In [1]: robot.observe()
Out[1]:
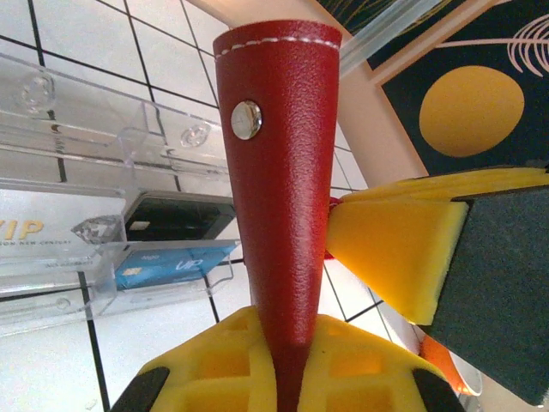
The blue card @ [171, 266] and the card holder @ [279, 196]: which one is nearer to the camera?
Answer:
card holder
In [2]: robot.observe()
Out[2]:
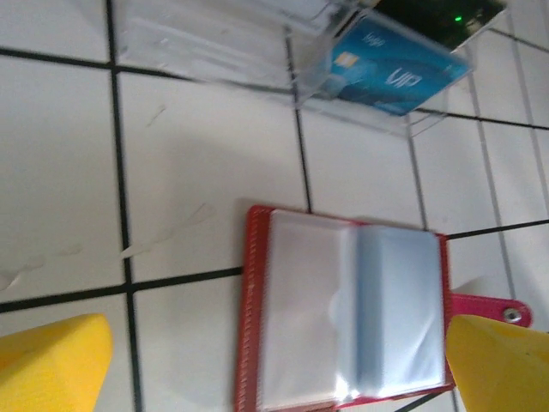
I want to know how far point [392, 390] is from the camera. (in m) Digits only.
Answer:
0.190
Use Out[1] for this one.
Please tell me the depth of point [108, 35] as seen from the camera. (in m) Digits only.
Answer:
0.341
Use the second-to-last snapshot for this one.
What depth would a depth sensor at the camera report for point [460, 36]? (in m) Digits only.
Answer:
0.674
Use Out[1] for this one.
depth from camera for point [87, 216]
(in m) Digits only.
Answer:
0.177
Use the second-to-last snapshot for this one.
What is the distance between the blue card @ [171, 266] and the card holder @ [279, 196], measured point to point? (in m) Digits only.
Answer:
0.195
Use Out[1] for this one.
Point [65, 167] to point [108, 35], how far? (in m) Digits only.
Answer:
0.175
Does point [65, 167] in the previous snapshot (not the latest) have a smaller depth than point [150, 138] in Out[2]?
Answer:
Nope
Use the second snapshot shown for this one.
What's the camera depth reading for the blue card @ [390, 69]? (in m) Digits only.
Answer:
0.196
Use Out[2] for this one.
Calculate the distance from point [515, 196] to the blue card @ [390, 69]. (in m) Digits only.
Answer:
0.208
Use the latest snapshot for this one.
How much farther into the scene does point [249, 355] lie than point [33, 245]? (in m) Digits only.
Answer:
0.028
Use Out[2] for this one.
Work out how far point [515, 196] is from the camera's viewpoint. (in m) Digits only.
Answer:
0.313
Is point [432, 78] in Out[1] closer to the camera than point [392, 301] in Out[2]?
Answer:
Nope
